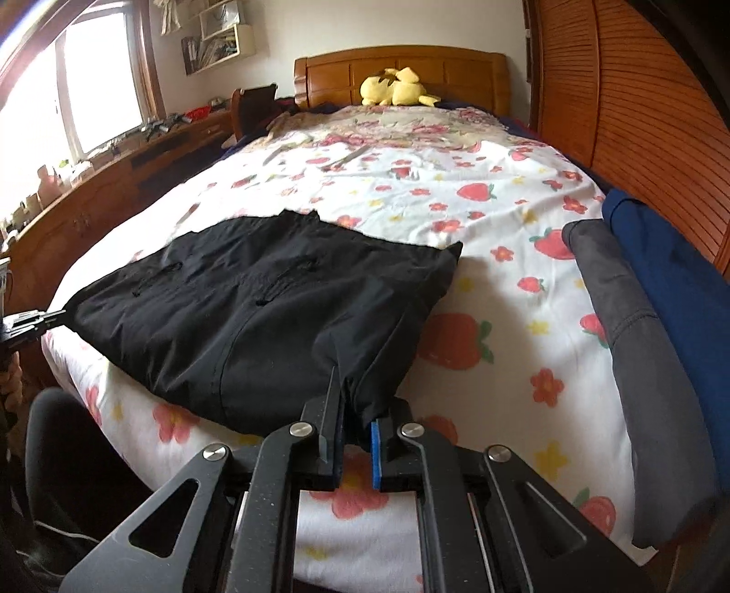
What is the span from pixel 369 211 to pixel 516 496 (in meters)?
0.463

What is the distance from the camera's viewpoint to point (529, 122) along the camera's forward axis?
109.0cm

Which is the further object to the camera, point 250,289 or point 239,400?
point 250,289

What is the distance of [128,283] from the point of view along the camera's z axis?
292mm

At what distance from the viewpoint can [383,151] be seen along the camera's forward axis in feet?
2.496

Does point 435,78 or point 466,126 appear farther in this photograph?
point 435,78

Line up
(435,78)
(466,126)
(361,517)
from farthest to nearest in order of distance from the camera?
(435,78) → (466,126) → (361,517)

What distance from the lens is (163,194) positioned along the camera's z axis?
1.180 m

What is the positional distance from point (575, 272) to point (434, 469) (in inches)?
13.49

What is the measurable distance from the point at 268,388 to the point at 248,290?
0.114 metres

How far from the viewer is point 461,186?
1.637 ft

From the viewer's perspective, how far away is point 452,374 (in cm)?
22.1

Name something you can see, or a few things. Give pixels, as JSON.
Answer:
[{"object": "blue garment", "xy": [675, 283]}, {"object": "grey garment", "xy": [639, 365]}, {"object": "desk", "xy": [91, 195]}]

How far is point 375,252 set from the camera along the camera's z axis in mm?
291

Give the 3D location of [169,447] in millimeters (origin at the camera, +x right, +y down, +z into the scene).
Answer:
(-167, 127, 184)

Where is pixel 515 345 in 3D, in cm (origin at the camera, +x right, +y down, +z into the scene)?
(14.8, 3.7, 22.9)

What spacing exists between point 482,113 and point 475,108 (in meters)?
0.066

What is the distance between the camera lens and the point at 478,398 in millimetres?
199
